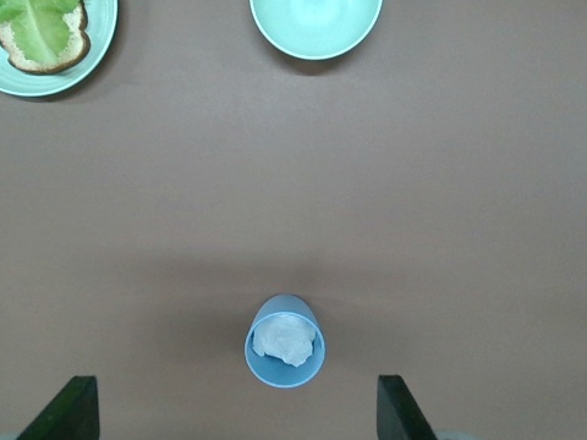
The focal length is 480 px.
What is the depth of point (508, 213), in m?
0.550
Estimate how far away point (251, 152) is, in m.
0.550
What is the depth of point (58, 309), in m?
0.576
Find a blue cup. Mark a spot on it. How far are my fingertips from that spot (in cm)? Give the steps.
Where the fingertips would meet: at (239, 386), depth ≈ 16.4 cm
Blue cup: at (269, 369), depth ≈ 50.4 cm
Forward = object depth - fingertip depth = 50.4 - 16.4 = 34.0 cm
Right of the fingertips ≈ 1.1 cm
Down from the fingertips ≈ 11.1 cm
Total distance = √(forward² + right² + down²) = √(34.0² + 1.1² + 11.1²) = 35.8 cm
